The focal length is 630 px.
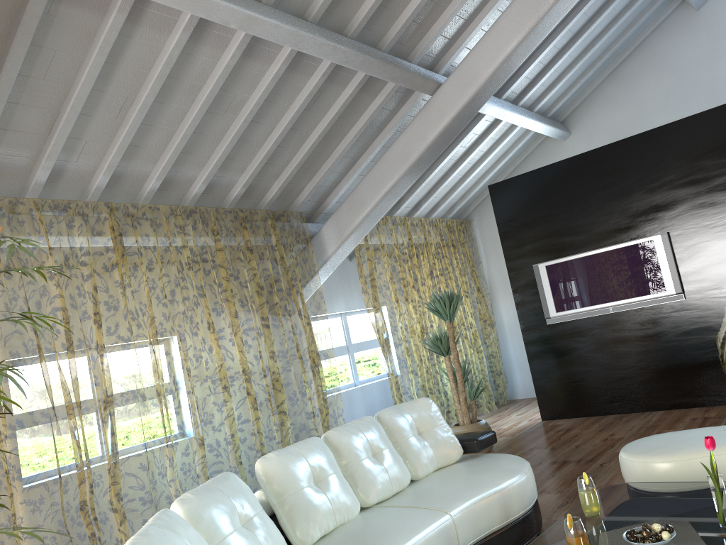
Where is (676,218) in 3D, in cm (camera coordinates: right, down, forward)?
(289, -49, 581)

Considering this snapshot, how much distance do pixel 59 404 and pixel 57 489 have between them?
3.90 ft

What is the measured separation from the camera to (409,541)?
8.66ft

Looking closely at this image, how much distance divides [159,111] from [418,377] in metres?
9.71

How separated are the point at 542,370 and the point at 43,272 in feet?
23.3

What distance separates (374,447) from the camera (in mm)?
3360

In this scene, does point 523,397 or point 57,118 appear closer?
point 57,118

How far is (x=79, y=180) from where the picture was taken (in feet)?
14.6

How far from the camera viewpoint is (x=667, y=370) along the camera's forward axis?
5905mm

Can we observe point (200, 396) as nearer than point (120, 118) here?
No

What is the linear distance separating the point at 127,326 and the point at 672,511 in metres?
8.07

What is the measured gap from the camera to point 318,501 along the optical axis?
2.85m

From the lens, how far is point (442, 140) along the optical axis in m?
5.61

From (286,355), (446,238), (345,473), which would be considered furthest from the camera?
(446,238)

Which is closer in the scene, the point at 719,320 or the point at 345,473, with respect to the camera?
the point at 345,473

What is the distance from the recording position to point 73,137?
13.5ft

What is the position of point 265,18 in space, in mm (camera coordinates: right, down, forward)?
(-594, -1545, 3834)

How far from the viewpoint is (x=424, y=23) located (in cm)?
510

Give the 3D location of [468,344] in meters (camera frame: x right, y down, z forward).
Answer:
(3.39, 2.30, 20.13)

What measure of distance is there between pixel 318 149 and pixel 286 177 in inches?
15.2

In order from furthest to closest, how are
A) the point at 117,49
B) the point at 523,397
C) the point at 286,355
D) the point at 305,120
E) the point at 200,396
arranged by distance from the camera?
the point at 286,355, the point at 200,396, the point at 523,397, the point at 305,120, the point at 117,49

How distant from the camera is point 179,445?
894cm

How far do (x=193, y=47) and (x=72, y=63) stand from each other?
2.44ft
